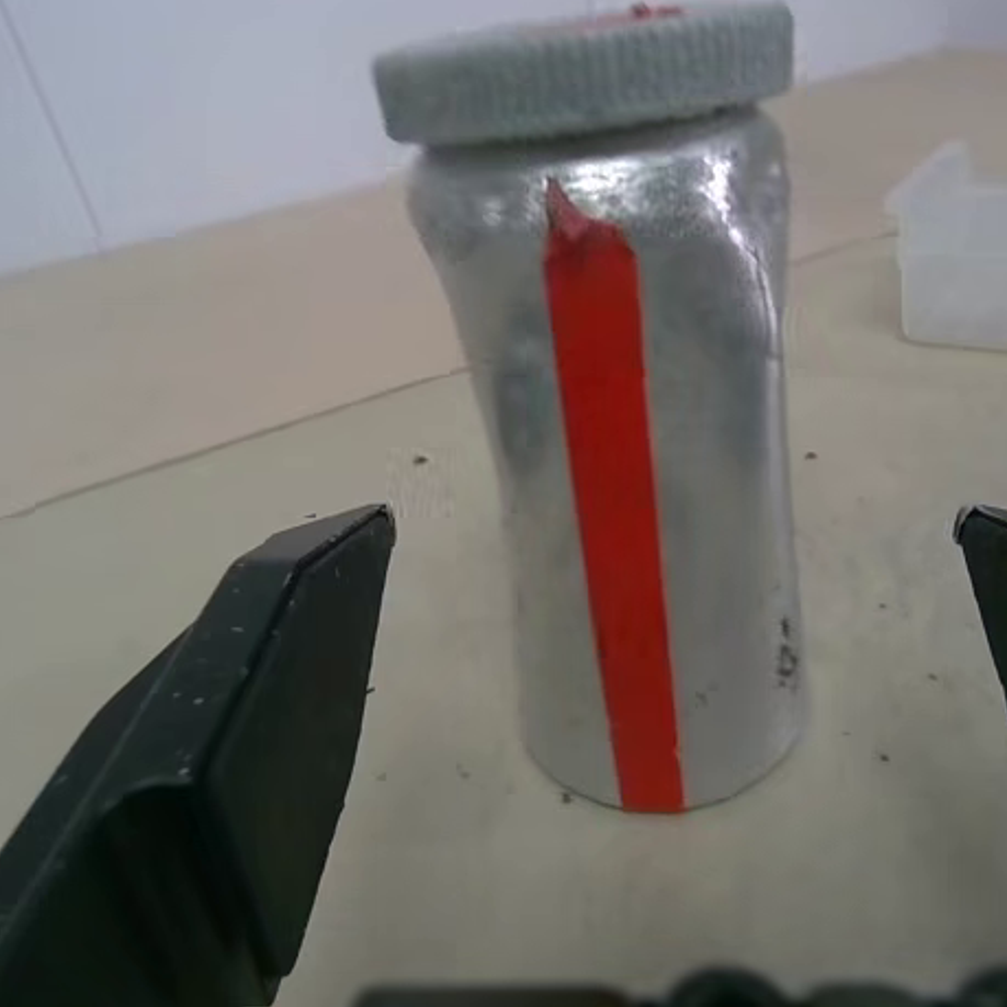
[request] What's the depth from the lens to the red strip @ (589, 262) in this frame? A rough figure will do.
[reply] Roughly 0.09 meters.
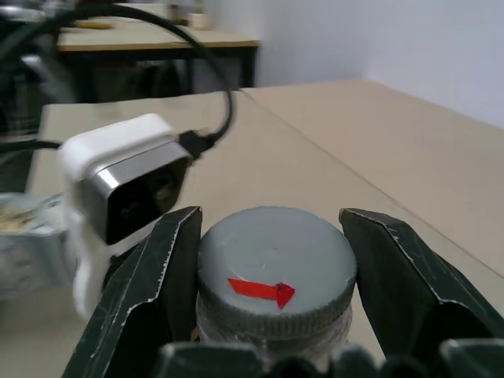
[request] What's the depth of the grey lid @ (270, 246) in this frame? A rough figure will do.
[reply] Roughly 0.09 meters.
